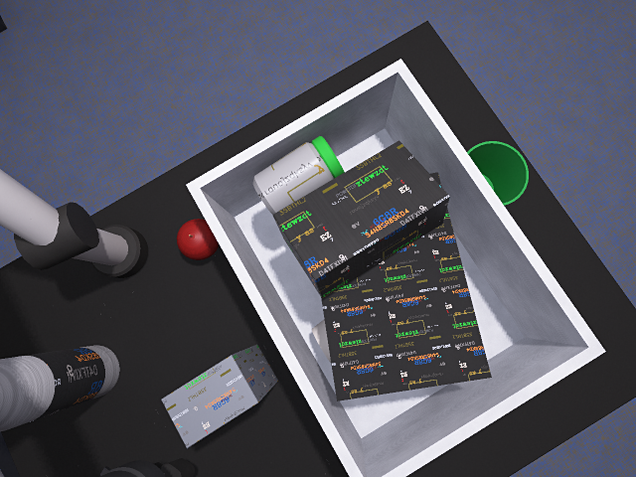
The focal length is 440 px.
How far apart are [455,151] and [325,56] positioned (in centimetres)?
119.1

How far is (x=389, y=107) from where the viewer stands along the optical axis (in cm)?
62.0

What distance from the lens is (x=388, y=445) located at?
531mm

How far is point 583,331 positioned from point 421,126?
297 millimetres

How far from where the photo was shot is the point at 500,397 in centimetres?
47.5

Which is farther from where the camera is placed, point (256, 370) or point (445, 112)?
point (445, 112)

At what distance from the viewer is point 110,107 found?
1570mm

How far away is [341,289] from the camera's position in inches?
20.45

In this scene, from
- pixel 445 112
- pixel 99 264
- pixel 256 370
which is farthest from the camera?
pixel 445 112

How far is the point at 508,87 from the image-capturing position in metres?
1.500

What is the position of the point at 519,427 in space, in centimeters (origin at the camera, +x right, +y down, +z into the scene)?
(28.2, 26.6, 61.3)

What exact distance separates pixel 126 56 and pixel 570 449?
1974mm

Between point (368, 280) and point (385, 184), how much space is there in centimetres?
11.6

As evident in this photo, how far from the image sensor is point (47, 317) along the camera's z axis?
0.675 m

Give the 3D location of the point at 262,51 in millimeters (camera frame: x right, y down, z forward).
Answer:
(-198, -674, 1573)

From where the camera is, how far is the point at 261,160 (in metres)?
0.543

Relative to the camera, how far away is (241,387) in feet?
1.616

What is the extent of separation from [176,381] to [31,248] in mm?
277

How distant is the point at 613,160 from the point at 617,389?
109.9cm

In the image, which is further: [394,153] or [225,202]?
[225,202]

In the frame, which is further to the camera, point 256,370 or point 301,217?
point 256,370

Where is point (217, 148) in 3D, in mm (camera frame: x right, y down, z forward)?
(-163, -145, 705)

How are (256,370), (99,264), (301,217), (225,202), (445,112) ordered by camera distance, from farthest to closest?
(445,112)
(99,264)
(225,202)
(256,370)
(301,217)
